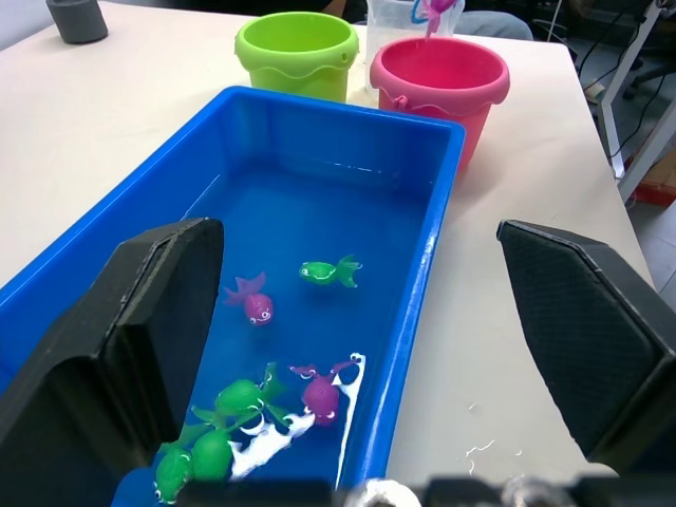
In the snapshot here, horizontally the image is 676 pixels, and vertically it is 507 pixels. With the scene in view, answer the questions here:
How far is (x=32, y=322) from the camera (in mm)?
208

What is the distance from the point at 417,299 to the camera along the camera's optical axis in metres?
0.20

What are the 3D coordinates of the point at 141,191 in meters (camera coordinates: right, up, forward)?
(-0.122, 0.037, 0.257)

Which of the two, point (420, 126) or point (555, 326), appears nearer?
point (555, 326)

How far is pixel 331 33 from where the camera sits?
1.352 feet

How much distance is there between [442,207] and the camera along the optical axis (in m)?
0.24

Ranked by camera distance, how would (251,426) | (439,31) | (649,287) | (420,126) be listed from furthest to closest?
(439,31) > (420,126) > (251,426) > (649,287)

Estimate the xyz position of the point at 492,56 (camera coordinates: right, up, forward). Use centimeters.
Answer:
(13.0, 16.4, 34.6)

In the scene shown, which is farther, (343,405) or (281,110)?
(281,110)

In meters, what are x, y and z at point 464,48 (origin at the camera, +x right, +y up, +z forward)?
(0.113, 0.182, 0.368)

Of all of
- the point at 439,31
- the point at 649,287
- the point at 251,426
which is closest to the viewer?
the point at 649,287

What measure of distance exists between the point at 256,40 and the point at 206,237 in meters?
0.38

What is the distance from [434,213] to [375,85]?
6.07 inches

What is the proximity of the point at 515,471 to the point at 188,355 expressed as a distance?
0.20 m

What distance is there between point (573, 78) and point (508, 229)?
0.55 m

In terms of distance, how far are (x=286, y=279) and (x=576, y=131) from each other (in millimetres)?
365

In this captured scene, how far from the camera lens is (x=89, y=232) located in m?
0.23

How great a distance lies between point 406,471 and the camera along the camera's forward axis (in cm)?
20.6

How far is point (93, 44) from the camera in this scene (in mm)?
620

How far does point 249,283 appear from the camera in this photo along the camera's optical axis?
28.2 centimetres

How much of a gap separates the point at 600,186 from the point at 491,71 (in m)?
0.15

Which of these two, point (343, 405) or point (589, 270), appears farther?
point (343, 405)

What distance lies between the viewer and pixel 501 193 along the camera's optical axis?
368mm
